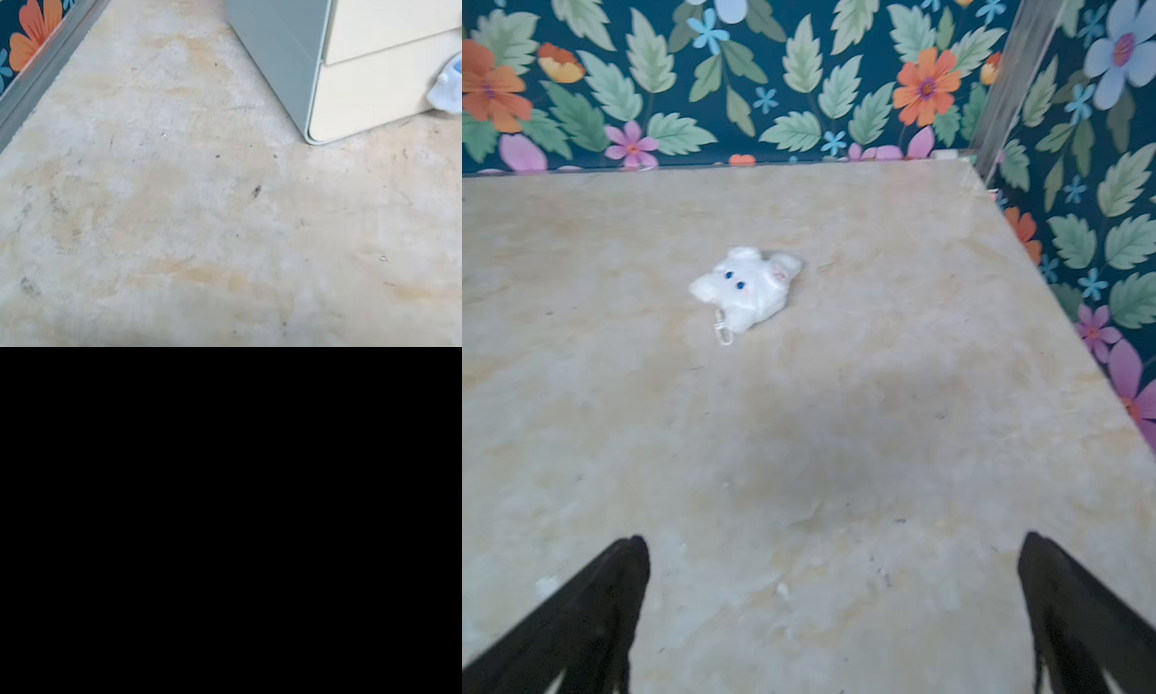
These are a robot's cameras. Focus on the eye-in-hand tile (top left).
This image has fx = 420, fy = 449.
How far back is the surface at 315,186 relative to the surface at 153,334, as seen by the camera? Use mm. No need to be exact.
=> Around 54 millimetres
Give the depth of the surface at 332,37 relative to the camera. Use mm. No need to be exact.
=> Around 199 millimetres
Is the surface at 176,111 at less than 200 millimetres from the camera? Write 1 for yes and 0 for no.
=> 0
What's the depth of the surface at 134,21 in this frame? Use mm. No need to be exact.
=> Around 376 millimetres
hey which is further back, the surface at 247,158 or the surface at 326,313
=> The surface at 247,158
